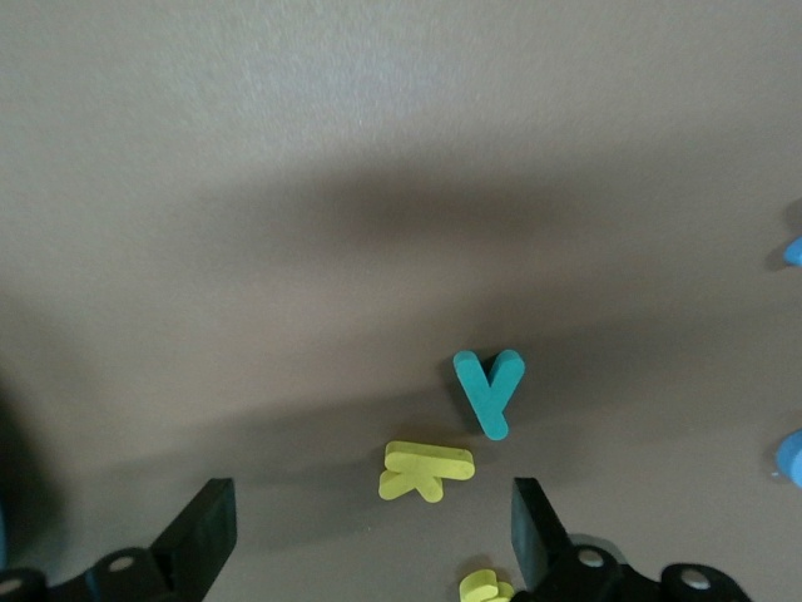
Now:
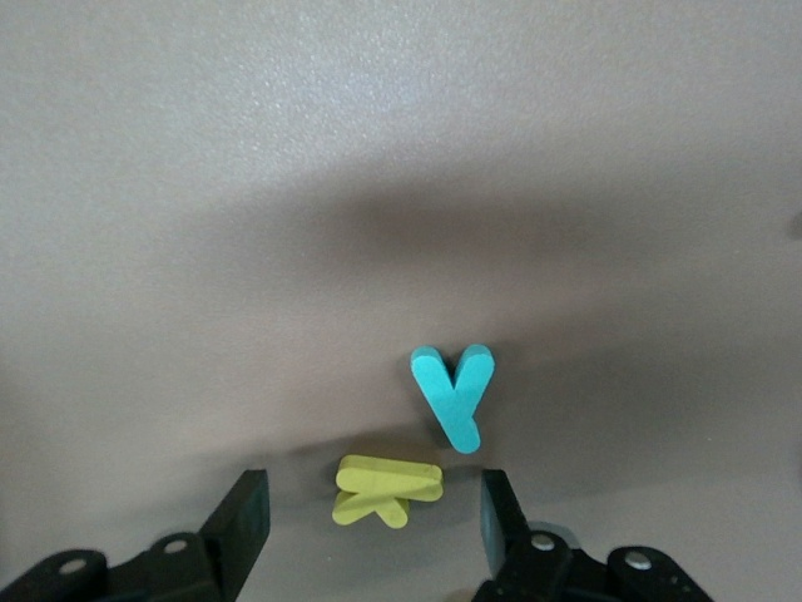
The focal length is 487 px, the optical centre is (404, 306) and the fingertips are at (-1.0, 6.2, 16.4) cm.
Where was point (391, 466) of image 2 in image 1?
[429, 450]
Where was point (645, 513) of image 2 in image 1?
[660, 498]
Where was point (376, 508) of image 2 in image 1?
[416, 486]
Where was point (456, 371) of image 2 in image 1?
[492, 371]
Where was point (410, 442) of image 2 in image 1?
[443, 425]
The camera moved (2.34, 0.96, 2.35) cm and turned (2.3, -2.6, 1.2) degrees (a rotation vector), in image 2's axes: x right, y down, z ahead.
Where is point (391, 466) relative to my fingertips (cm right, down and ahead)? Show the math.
In image 1: (429, 450)
Lens distortion: small
Corrected for the turn = (429, 450) rotated by (-2.3, 2.6, -1.2) degrees = (455, 471)
Shift in x = 455 - 391 = 64 px
Pixels from centre = 455 - 404 = 51 px
Depth = (focal length * move right - pixels from centre * move ahead) / shift = (487 * 2.34 - 51 * 2.35) / 64 = (1139.58 - 119.85) / 64 = 1019.73 / 64 = 15.9 cm
Right of the camera = (x - centre x) * depth / focal length = (391 - 404) * 15.9 / 487 = -0.4 cm
Down from the camera = (y - centre y) * depth / focal length = (466 - 306) * 15.9 / 487 = 5.2 cm
From the fingertips = (right, down, depth) - fingertips = (-0.4, 5.2, 15.9) - (-1.0, 6.2, 16.4) = (0.6, -1.0, -0.5) cm
Between the fingers? maybe
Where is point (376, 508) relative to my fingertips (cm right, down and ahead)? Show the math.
In image 1: (416, 486)
Lens distortion: small
Corrected for the turn = (416, 486) rotated by (-2.3, 2.6, -1.2) degrees = (443, 508)
Shift in x = 443 - 376 = 67 px
Pixels from centre = 443 - 404 = 39 px
Depth = (focal length * move right - pixels from centre * move ahead) / shift = (487 * 2.34 - 39 * 2.35) / 67 = (1139.58 - 91.65) / 67 = 1047.93 / 67 = 15.6 cm
Right of the camera = (x - centre x) * depth / focal length = (376 - 404) * 15.6 / 487 = -0.9 cm
Down from the camera = (y - centre y) * depth / focal length = (508 - 306) * 15.6 / 487 = 6.5 cm
From the fingertips = (right, down, depth) - fingertips = (-0.9, 6.5, 15.6) - (-1.0, 6.2, 16.4) = (0.1, 0.3, -0.8) cm
Between the fingers? yes
